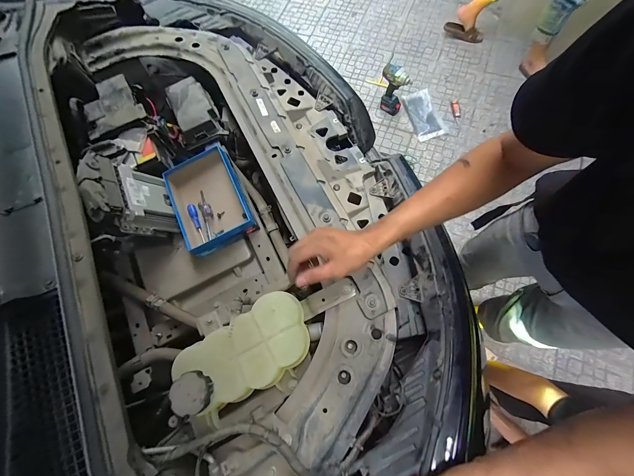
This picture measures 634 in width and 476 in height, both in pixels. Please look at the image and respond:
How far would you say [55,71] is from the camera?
0.715m

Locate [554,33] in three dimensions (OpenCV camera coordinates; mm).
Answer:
(1179, -1014, 1382)

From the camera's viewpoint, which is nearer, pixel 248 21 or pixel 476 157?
pixel 476 157

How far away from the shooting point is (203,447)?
45.7 cm

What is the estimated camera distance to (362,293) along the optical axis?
0.566 meters

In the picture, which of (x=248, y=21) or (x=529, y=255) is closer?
(x=529, y=255)

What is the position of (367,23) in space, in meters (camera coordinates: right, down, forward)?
(0.353, -1.492, 1.946)

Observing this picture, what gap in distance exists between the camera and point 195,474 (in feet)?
1.472

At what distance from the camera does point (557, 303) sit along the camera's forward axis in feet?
1.712

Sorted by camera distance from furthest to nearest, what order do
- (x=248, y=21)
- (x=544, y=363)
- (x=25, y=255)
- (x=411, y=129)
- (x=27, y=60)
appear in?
1. (x=411, y=129)
2. (x=544, y=363)
3. (x=248, y=21)
4. (x=27, y=60)
5. (x=25, y=255)

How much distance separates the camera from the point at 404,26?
1884mm

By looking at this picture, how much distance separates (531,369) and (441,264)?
1.047 meters

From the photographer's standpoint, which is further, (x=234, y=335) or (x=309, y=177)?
(x=309, y=177)

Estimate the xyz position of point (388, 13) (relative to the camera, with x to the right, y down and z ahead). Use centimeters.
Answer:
(49.8, -156.5, 195.2)

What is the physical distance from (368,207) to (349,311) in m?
0.264

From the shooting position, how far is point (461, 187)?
1.319 ft

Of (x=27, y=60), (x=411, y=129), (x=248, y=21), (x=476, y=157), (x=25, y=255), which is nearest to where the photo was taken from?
(x=476, y=157)

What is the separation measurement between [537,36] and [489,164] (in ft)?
5.578

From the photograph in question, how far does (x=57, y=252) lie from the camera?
1.622 ft

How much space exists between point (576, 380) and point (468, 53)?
1.869 m

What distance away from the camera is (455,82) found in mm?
1706

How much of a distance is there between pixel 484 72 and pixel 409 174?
155.3 cm

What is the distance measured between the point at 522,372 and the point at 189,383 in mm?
793
